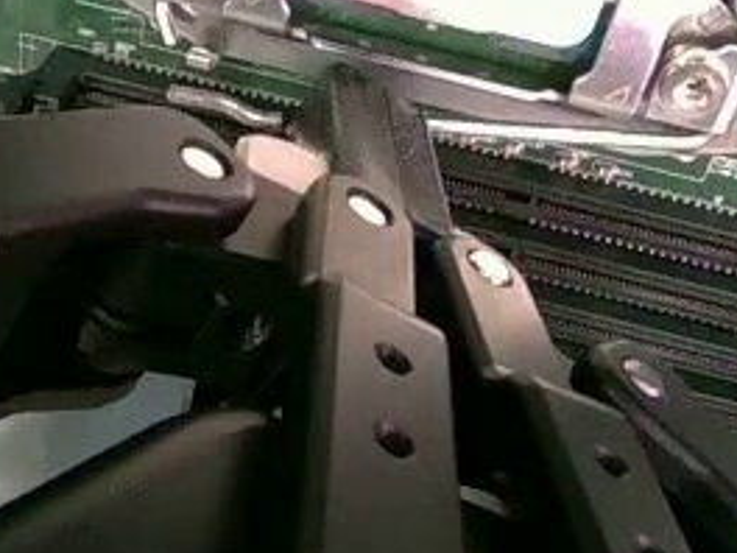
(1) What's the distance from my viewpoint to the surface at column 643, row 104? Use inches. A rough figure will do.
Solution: approximately 6 inches
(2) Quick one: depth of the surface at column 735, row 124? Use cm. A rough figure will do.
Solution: approximately 16 centimetres
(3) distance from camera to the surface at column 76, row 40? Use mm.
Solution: approximately 167 millimetres
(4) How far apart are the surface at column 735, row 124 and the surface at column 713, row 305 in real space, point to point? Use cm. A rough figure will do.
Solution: approximately 3 centimetres
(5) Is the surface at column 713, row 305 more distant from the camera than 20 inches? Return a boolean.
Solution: false
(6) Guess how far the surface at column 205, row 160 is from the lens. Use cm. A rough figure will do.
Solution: approximately 12 centimetres
